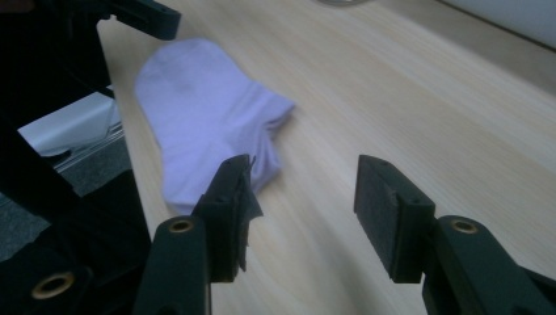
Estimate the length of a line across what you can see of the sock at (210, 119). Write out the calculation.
Real size ≈ 9.9 cm
Edges: (154, 135), (287, 98)
Apparent size = √((287 - 154)² + (135 - 98)²) = 138 px
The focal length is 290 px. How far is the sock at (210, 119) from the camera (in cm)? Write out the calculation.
Depth = focal length × real size / apparent size = 290 × 9.9 / 138 = 20.8 cm
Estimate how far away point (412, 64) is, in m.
0.196
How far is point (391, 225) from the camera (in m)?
0.076
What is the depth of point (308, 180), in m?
0.163
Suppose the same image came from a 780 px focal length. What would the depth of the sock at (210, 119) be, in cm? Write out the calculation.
Depth = focal length × real size / apparent size = 780 × 9.9 / 138 = 56.0 cm
